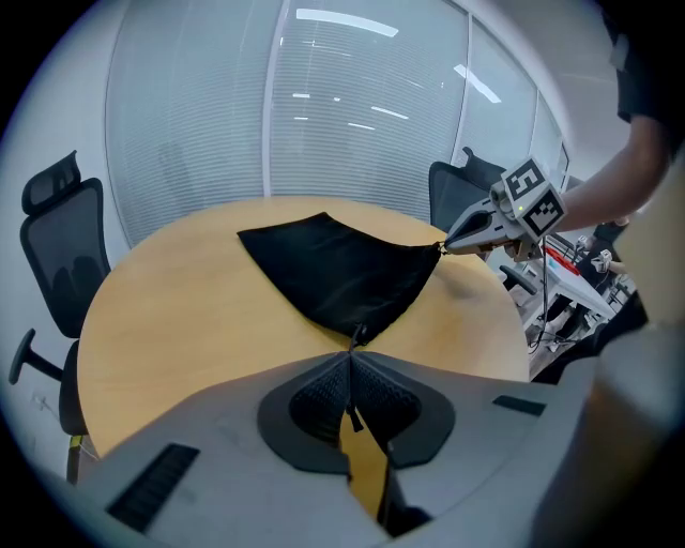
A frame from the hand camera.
<question>Calculate the distance from the bag at (343, 279) to the thin black drawstring at (355, 335). Measure in cm.</question>
<answer>8.7</answer>
<question>Which sits in front relative to the camera, pixel (321, 198) or the thin black drawstring at (355, 335)?</question>
<answer>thin black drawstring at (355, 335)</answer>
<question>The bag at (343, 279) — depth? Measure in cm.</question>
<answer>21.4</answer>
